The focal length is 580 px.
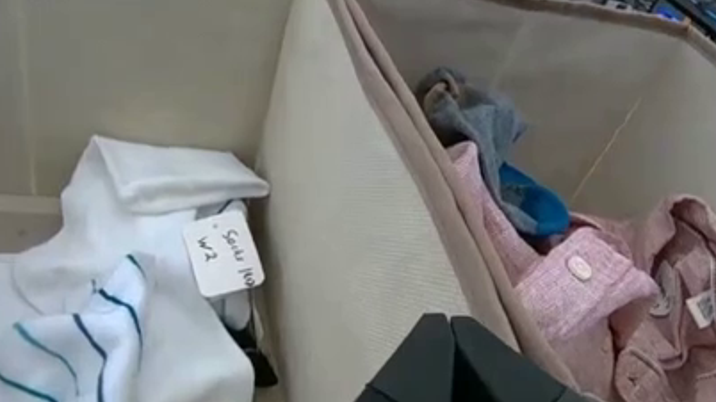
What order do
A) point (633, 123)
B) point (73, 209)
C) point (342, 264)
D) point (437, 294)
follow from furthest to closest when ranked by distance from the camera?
point (633, 123)
point (73, 209)
point (342, 264)
point (437, 294)

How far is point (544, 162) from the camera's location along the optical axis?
1.667 feet

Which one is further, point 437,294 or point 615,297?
point 615,297

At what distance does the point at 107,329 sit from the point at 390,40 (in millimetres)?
255

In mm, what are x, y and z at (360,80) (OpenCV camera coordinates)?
(2, -53, 261)

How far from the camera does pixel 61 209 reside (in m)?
0.40

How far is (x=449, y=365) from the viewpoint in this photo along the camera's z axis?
0.256 ft

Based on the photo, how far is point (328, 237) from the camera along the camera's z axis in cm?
27.9

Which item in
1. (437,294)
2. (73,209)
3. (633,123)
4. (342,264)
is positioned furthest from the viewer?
(633,123)

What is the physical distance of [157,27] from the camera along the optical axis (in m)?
0.35

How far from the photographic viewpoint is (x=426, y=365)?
0.08 metres

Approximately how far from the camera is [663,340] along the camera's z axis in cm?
38.1

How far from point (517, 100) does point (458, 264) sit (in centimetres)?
31.4

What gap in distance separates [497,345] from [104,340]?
236mm

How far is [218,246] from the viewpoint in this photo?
1.102 ft

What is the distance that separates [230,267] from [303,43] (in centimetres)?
13.4

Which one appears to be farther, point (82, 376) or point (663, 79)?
point (663, 79)

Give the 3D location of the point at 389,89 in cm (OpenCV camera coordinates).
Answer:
(1.4, -4.6, 24.4)

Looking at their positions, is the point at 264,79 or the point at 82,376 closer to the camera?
the point at 82,376

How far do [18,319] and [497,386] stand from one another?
320mm

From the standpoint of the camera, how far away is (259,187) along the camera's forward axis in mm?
378

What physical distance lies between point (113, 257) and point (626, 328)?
0.30 metres

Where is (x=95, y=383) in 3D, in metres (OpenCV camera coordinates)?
(-0.120, 0.084, 0.264)
